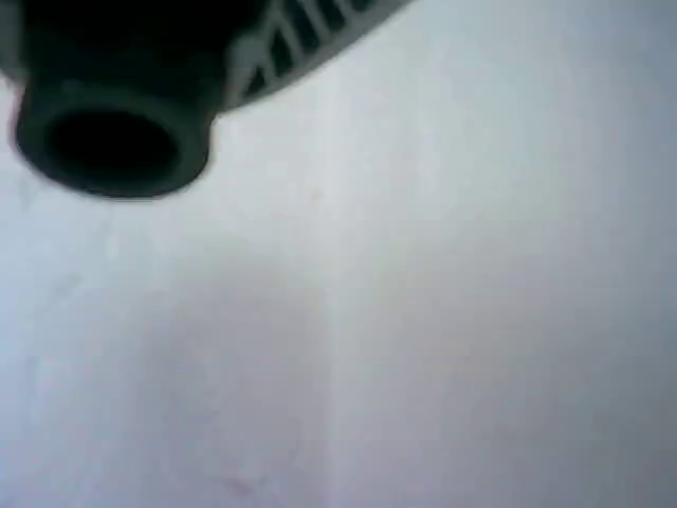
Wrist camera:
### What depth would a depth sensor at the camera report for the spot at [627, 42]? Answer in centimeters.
Approx. 16.7 centimetres.

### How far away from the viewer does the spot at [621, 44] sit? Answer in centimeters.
Approx. 16.7 centimetres.

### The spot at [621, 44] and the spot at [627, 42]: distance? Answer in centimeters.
Approx. 0.2 centimetres.

